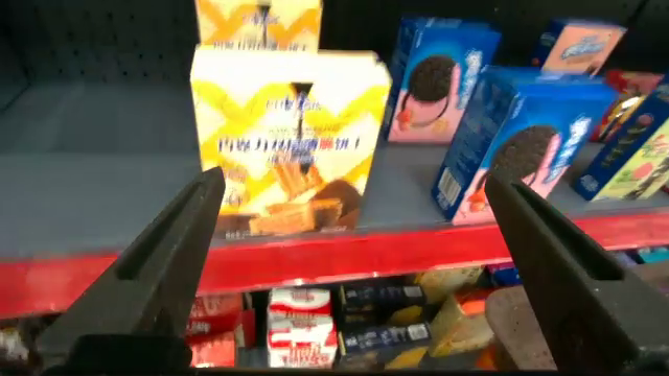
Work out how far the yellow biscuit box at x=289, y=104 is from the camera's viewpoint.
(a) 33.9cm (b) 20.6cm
b

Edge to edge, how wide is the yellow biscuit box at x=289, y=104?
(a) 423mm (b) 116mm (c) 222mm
b

